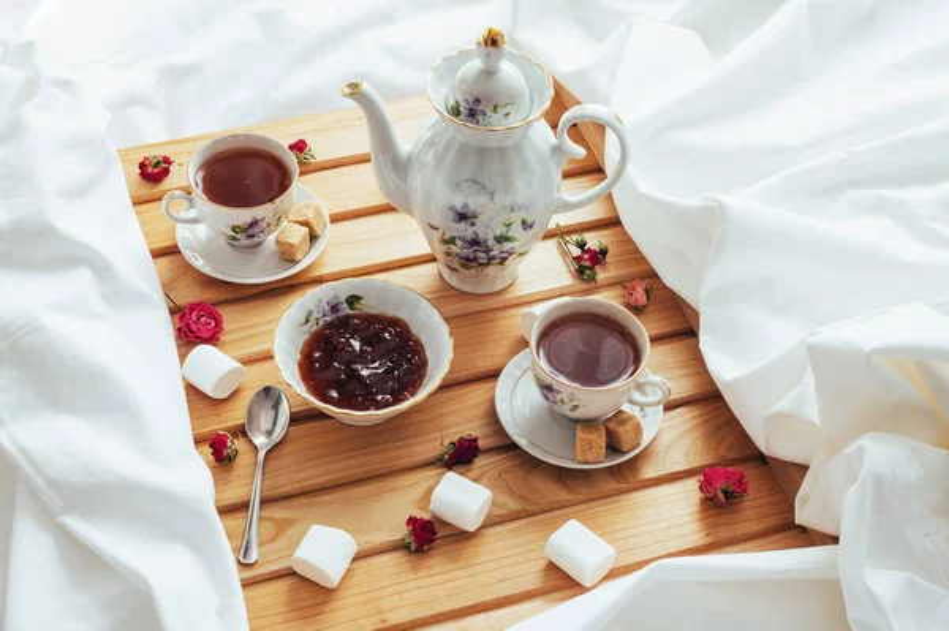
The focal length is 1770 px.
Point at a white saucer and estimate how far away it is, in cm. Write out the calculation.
Location: (551, 424)
Opposite edges: (495, 399), (641, 449)
Size in pixels = sqrt((641 - 495)^2 + (449 - 399)^2) = 154 px
Actual size ≈ 11.4 cm
Distance from the camera = focal length * actual size / size in pixels = 1770 * 11.4 / 154 = 131.0 cm
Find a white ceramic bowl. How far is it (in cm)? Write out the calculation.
Location: (364, 302)
Opposite edges: (277, 332), (453, 340)
Size in pixels = sqrt((453 - 277)^2 + (340 - 332)^2) = 176 px
Actual size ≈ 13.1 cm
Distance from the camera = focal length * actual size / size in pixels = 1770 * 13.1 / 176 = 131.7 cm
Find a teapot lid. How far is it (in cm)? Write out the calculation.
Location: (489, 86)
Opposite edges: (486, 125), (494, 27)
Size in pixels = sqrt((494 - 486)^2 + (125 - 27)^2) = 98 px
Actual size ≈ 7.1 cm
Distance from the camera = focal length * actual size / size in pixels = 1770 * 7.1 / 98 = 128.2 cm
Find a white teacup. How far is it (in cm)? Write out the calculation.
Location: (582, 394)
Opposite edges: (527, 310), (650, 405)
Size in pixels = sqrt((650 - 527)^2 + (405 - 310)^2) = 155 px
Actual size ≈ 11.2 cm
Distance from the camera = focal length * actual size / size in pixels = 1770 * 11.2 / 155 = 127.9 cm
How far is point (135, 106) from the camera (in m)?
1.704
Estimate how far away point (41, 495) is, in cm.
120.4
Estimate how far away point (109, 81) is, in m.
1.709
